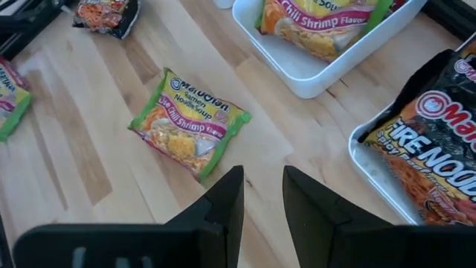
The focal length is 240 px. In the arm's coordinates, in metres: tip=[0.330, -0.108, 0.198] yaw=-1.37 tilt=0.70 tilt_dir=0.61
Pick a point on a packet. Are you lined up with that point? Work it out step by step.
Packet: pixel (187, 123)
Spot straight below the gripper: (302, 194)
Offset right in the picture ≈ -0.138 m
Offset up in the picture ≈ 0.089 m
Picture right, in the arm's axes = (cos(yaw), sin(yaw)) = (cos(-1.37), sin(-1.37)) = (0.199, -0.980)
Picture up, in the arm's axes = (-sin(yaw), cos(yaw)) = (0.980, 0.199)
Move = offset right * picture right + offset up * picture up = -0.138 * (0.199, -0.980) + 0.089 * (0.980, 0.199) = (0.060, 0.153) m
Target = tip + move = (0.330, -0.108) + (0.060, 0.153) = (0.390, 0.045) m
Distance to move = sqrt(0.060^2 + 0.153^2) = 0.164 m
Lined up (within 0.02 m)? 0.164 >= 0.02, so no
